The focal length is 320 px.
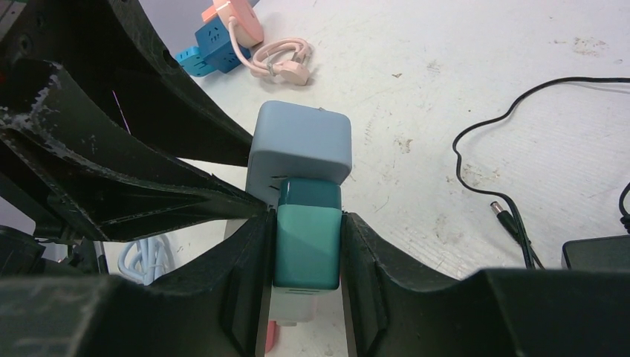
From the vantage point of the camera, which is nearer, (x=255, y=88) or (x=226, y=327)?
(x=226, y=327)

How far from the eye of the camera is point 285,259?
0.401ft

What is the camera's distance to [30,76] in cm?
8.4

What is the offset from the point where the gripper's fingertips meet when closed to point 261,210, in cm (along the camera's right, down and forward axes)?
(-2.4, -0.1, 2.1)

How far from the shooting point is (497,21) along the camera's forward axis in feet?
1.04

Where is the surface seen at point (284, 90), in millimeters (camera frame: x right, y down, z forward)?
(-39, -121, 447)

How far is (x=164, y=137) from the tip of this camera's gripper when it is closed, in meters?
0.09

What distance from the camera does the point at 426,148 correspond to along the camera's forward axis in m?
0.28

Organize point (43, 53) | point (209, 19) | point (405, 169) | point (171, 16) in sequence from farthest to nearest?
point (171, 16), point (209, 19), point (405, 169), point (43, 53)

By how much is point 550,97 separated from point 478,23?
0.413 ft

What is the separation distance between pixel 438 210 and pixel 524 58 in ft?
0.53

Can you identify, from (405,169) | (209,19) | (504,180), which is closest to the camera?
(504,180)

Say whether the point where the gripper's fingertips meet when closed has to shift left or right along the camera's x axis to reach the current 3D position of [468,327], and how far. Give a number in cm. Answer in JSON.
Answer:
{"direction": "right", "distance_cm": 2.0}

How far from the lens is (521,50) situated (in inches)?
11.23

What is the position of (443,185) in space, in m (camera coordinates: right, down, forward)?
(0.105, 0.006, 0.258)

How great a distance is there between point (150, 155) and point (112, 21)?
0.163 feet

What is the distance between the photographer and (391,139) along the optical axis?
0.31m

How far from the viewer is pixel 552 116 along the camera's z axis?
24.2 cm

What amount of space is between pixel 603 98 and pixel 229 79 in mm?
489

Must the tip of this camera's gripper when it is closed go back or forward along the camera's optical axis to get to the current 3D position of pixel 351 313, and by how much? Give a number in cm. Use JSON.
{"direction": "back", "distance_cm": 4.2}

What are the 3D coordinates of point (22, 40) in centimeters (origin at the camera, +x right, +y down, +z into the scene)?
(-8.3, -3.9, 9.2)

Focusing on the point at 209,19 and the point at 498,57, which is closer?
the point at 498,57

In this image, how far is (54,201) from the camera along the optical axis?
0.392ft

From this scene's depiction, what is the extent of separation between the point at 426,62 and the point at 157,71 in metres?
0.28

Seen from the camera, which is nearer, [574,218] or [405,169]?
[574,218]

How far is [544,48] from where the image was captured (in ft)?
0.90

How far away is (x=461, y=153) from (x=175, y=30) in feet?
1.95
